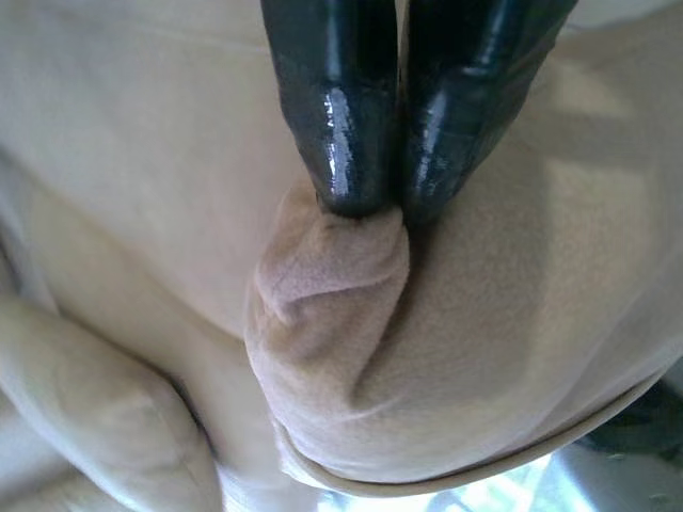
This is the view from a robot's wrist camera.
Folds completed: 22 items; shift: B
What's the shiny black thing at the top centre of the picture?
The gripper's two fingers

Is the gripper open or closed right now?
Closed, or nearly so

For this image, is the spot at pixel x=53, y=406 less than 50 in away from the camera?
yes

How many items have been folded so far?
22 items have been folded so far.

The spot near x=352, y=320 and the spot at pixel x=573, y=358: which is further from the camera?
the spot at pixel x=573, y=358

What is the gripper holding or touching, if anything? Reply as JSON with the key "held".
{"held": "beige fabric"}

